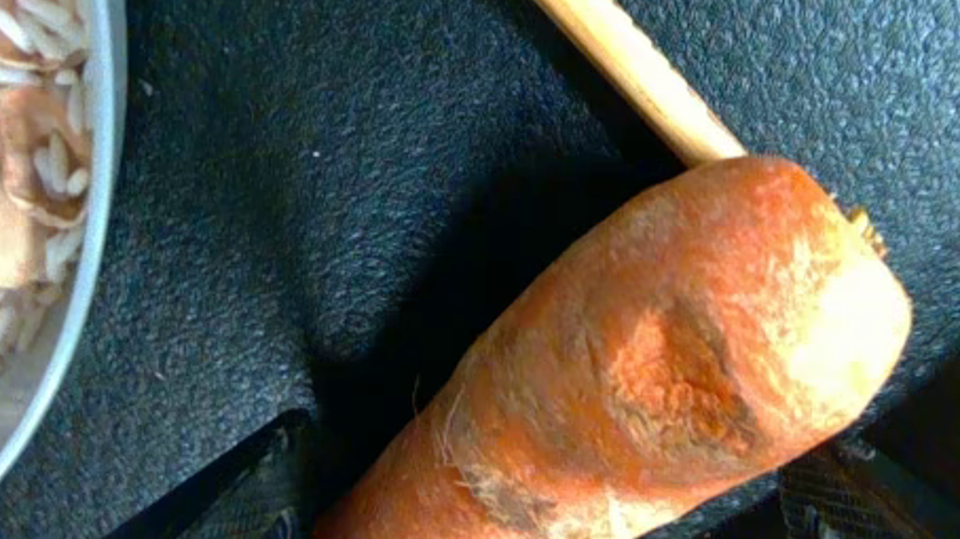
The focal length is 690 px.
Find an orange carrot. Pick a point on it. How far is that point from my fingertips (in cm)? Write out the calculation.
Where the fingertips would meet: pixel (549, 446), depth: about 9.5 cm
Orange carrot: pixel (692, 349), depth: about 6.6 cm
Forward = object depth - fingertip depth = 6.6 - 9.5 = -2.9 cm
Right of the fingertips: about 1.4 cm
Down from the fingertips: about -2.0 cm
Total distance = sqrt(forward^2 + right^2 + down^2) = sqrt((-2.9)^2 + 1.4^2 + (-2.0)^2) = 3.8 cm
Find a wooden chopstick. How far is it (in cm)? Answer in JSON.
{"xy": [677, 125], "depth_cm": 8.6}
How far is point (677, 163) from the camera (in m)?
0.093
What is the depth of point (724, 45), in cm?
8.7
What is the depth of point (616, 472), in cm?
7.4
